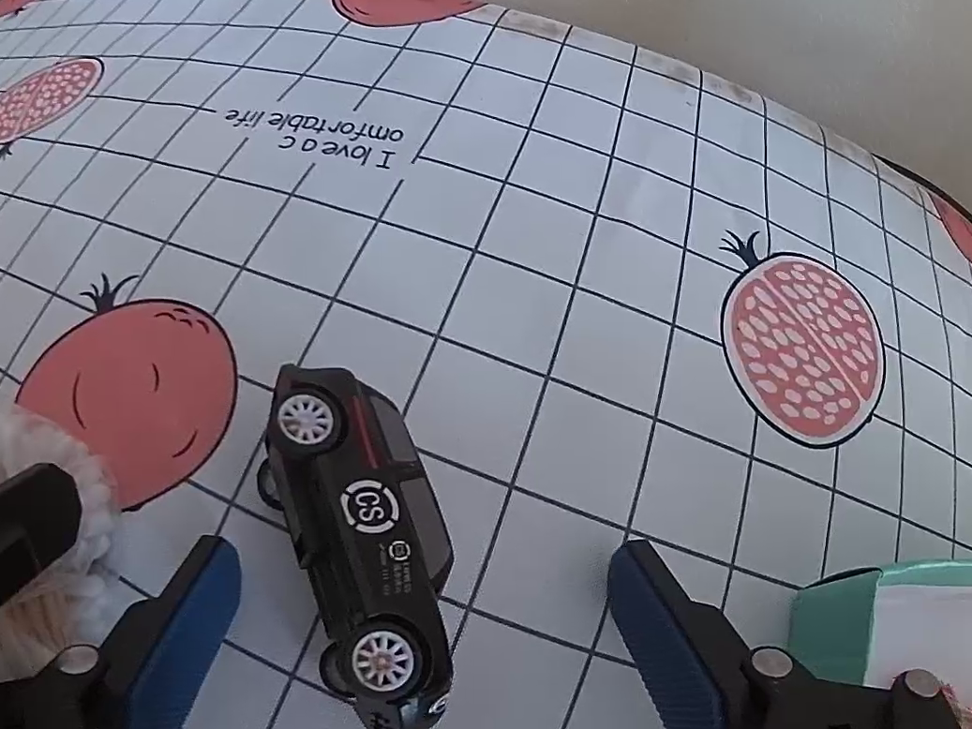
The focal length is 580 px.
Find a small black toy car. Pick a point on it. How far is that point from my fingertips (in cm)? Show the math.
Where the fingertips would meet: at (423, 545), depth ~ 12.9 cm
Small black toy car: at (343, 472), depth ~ 9.9 cm
Ahead = object depth - fingertip depth = 9.9 - 12.9 = -3.0 cm
Right of the fingertips ~ -1.4 cm
Down from the fingertips ~ -2.2 cm
Straight-line distance = sqrt(ahead**2 + right**2 + down**2) = sqrt((-3.0)**2 + (-1.4)**2 + (-2.2)**2) = 4.0 cm
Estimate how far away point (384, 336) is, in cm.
14.6
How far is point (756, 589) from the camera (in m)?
0.12
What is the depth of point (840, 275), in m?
0.16
